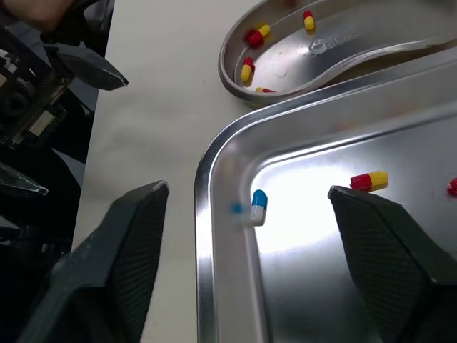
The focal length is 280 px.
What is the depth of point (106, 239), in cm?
6.3
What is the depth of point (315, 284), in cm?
14.6
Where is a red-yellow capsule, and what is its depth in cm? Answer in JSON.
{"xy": [248, 68], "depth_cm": 22.9}
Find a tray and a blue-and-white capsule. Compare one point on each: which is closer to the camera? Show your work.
Tray: pixel (275, 282), depth ~ 15.3 cm
Blue-and-white capsule: pixel (259, 199), depth ~ 17.4 cm
Depths: 15.3 < 17.4
Closer to the camera: tray
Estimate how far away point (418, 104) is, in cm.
16.3
